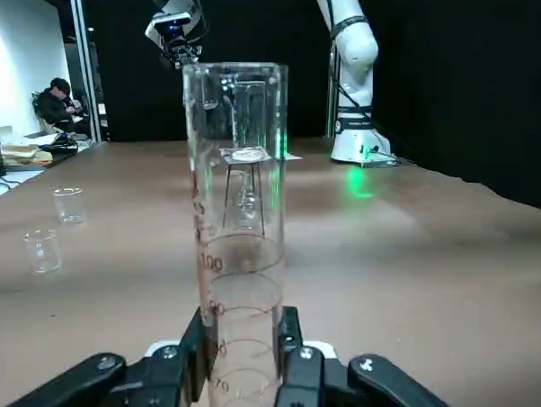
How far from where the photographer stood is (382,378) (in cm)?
9.5

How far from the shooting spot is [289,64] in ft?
5.443

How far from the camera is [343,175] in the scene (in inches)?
39.70

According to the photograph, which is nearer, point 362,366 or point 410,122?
point 362,366

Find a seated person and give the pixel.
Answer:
[60, 107]

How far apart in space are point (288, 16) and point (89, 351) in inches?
63.58

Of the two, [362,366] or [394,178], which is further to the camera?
[394,178]

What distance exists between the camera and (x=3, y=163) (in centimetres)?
105.0

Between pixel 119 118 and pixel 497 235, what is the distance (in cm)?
156.4

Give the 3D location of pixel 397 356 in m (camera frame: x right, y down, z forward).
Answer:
(0.119, 0.142, 0.322)

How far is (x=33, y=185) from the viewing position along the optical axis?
35.31 inches

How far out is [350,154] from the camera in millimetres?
1155

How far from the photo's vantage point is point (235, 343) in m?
0.123

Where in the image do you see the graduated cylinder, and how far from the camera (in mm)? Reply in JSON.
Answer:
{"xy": [243, 350], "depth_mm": 125}

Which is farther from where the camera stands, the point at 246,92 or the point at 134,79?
the point at 134,79

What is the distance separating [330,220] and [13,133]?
1.192 meters

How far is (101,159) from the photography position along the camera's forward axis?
4.046 ft

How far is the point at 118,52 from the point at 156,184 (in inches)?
36.96

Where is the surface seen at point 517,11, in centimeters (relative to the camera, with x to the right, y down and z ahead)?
(53.3, -41.4, 76.4)
